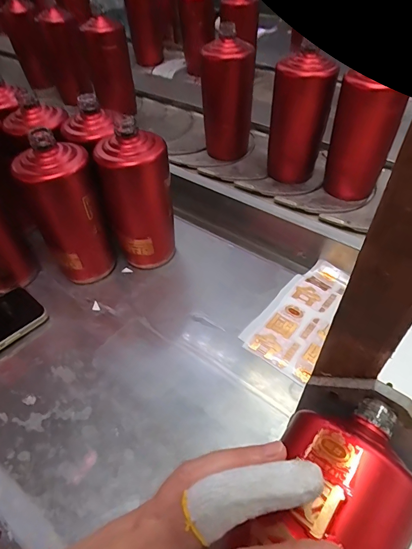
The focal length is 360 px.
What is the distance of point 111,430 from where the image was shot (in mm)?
350

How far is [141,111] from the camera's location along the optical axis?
808mm

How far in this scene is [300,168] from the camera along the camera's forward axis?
1.847 ft

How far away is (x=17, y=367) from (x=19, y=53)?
29.54 inches

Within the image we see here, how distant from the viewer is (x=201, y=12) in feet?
2.729

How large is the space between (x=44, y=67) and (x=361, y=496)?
990 millimetres

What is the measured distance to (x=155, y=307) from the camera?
1.494 feet

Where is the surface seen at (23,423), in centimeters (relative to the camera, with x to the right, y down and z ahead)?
(-18.3, 14.9, 35.9)

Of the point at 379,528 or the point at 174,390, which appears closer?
the point at 379,528

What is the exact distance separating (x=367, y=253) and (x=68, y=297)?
1.314ft

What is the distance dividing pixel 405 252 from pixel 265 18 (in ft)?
4.479

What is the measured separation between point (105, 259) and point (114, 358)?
0.472 feet

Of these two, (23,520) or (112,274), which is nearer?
(23,520)

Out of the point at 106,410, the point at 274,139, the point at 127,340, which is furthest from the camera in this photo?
the point at 274,139

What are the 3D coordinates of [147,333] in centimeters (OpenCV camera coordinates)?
(-7.0, 7.0, 42.9)

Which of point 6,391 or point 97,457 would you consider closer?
point 97,457

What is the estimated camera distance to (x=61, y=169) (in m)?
0.391

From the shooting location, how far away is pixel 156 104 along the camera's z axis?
0.834 metres

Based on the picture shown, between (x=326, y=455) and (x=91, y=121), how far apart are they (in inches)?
17.51

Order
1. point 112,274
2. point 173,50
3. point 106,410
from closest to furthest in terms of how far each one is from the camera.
point 106,410, point 112,274, point 173,50

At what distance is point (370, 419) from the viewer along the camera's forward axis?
23.2 centimetres

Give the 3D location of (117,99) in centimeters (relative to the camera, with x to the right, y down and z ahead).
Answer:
(-18.7, -36.9, 75.5)

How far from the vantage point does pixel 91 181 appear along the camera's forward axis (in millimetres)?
404
